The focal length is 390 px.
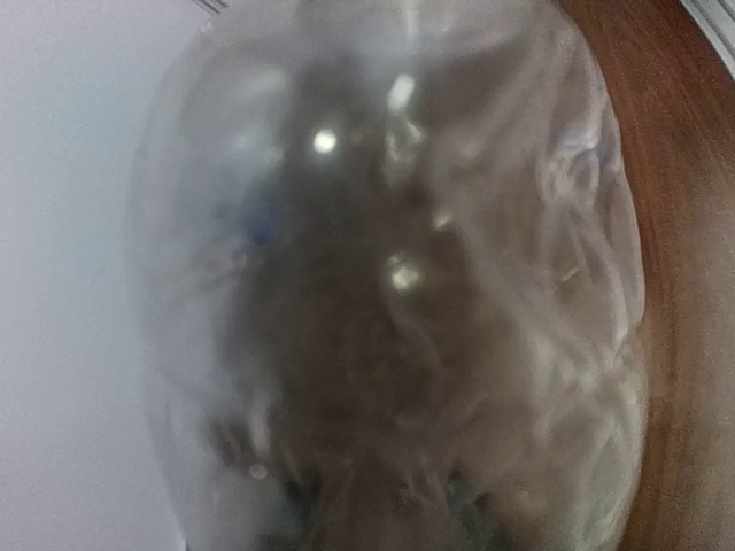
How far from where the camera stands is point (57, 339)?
40.2cm

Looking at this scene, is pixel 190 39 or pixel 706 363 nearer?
pixel 706 363

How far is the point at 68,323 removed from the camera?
1.366 feet

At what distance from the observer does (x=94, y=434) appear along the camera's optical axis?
42.1 centimetres

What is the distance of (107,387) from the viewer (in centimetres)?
44.9

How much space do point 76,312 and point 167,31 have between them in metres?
0.533

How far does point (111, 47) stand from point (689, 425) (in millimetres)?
869

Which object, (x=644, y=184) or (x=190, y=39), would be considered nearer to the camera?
(x=644, y=184)

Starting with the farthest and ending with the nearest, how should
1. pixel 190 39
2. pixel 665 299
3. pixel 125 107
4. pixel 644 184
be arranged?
1. pixel 190 39
2. pixel 125 107
3. pixel 644 184
4. pixel 665 299

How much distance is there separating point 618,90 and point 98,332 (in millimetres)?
694

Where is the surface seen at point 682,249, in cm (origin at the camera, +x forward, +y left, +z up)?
(21.5, -21.7, 2.7)

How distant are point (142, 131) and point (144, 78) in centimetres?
10.7

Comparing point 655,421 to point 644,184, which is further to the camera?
point 644,184

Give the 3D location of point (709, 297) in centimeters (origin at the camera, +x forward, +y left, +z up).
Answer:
(19.4, -22.3, -0.7)

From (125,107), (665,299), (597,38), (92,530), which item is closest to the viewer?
(665,299)

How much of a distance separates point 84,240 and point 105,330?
0.437 feet

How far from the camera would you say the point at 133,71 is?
1.647ft

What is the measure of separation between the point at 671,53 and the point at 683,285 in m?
0.239

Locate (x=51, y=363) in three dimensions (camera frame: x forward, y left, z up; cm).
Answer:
(38.9, 44.4, -10.3)

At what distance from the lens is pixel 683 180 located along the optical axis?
224 mm

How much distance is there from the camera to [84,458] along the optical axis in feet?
1.314

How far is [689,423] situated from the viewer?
0.588 feet

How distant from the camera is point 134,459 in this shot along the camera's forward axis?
18.13 inches
